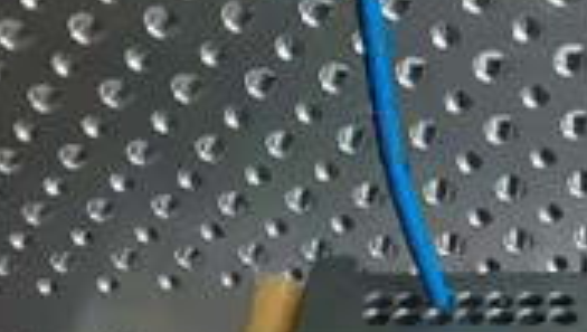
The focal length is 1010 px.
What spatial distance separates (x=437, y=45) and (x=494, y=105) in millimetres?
23

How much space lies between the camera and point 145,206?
30.4 centimetres

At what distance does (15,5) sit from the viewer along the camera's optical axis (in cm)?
26.6

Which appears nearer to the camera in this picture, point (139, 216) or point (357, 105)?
point (357, 105)

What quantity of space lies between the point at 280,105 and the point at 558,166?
0.08m

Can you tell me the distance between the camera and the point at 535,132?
25.7cm

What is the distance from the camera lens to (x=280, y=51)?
0.26 meters

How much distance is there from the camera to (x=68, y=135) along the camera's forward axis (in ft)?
0.96

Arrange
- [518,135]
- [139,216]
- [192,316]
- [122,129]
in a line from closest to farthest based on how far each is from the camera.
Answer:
[518,135], [122,129], [139,216], [192,316]

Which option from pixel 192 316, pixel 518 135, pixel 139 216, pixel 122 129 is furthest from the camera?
pixel 192 316

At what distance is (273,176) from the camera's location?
28.6cm

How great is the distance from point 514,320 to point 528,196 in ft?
0.54

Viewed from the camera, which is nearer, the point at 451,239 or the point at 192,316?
the point at 451,239

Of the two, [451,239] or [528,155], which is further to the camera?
[451,239]

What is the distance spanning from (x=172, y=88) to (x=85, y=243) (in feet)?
0.23

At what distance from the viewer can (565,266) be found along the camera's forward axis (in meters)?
0.29

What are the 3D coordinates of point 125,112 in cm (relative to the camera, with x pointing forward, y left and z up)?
(28.2, 4.4, 1.4)

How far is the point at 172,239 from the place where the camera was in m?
0.31

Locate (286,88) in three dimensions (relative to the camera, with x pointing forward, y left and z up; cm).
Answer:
(26.6, 0.2, 2.0)

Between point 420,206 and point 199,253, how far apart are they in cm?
7.4

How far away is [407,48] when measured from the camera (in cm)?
24.9

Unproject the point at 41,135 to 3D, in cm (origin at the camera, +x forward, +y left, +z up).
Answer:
(29.5, 6.8, 0.8)

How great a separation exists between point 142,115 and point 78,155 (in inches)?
1.12
